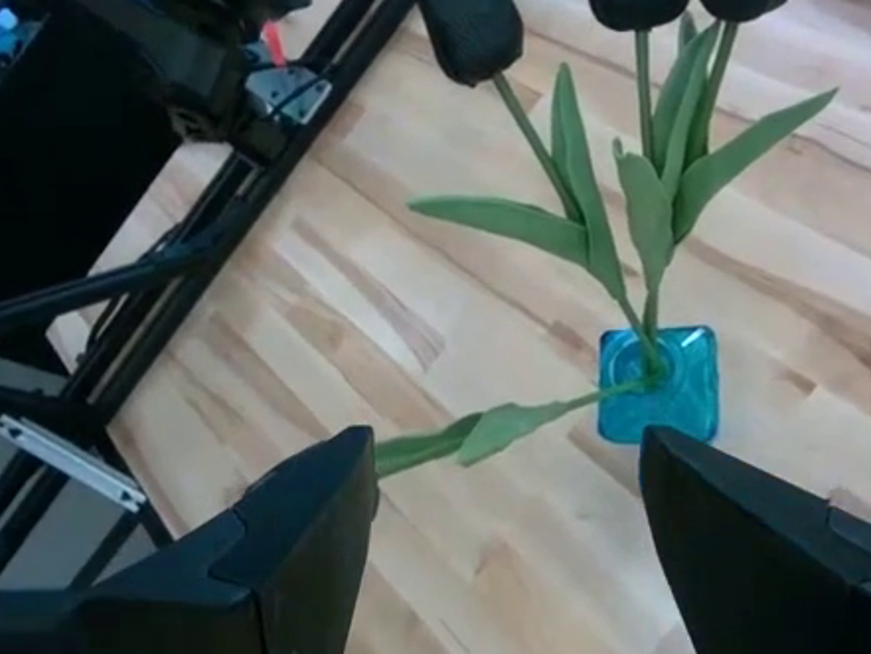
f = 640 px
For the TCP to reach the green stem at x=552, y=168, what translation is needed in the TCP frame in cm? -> 2.5 centimetres right, 3.2 centimetres up, 17.5 centimetres forward
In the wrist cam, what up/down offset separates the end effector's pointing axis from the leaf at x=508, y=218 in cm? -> 1.5 centimetres up
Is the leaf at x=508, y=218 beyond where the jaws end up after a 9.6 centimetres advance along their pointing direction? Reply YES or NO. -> YES
